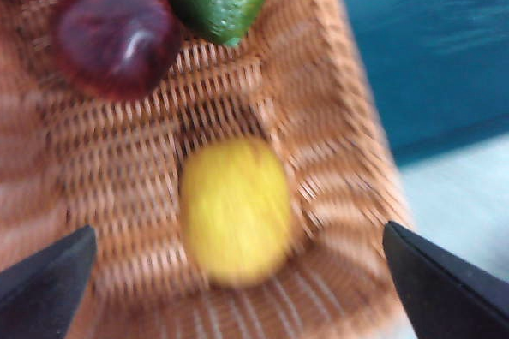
If the robot kept only the left half of the image, would the plum still be visible? Answer: yes
Taking rightward in the camera view as positive, is the sideways position of the plum minus that of the gripper negative or positive? Answer: negative
If a loop walks image rows from top to bottom, which of the yellowish fruit or the plum does it hit first? Answer: the plum
